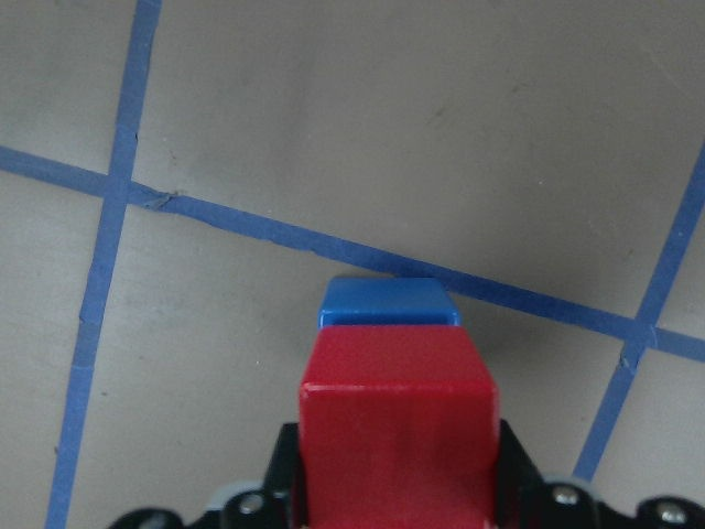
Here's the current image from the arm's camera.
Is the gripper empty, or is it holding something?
Holding something
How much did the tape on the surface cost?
Can't tell from the photo
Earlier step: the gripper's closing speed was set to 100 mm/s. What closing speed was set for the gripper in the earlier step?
100 mm/s
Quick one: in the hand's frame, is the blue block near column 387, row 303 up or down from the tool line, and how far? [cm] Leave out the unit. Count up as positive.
4.0
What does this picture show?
A robot gripper holds a red block above a blue block on a grey surface marked with lines of blue tape.
